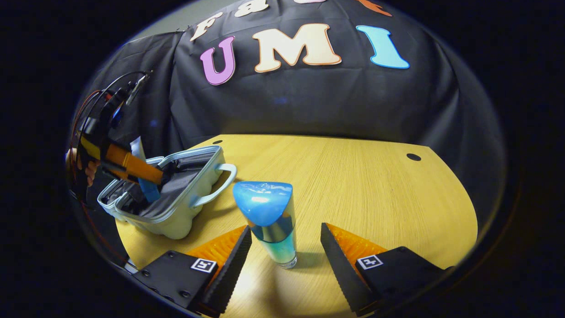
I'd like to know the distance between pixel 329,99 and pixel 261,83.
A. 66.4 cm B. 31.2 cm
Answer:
B
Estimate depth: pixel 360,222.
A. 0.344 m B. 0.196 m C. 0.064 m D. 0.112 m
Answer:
B
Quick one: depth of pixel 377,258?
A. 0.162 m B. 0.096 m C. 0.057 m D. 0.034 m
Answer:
C
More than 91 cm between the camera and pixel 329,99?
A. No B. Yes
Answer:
A
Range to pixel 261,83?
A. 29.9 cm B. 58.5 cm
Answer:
B
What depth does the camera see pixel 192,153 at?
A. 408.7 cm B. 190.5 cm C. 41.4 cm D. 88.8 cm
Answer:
C
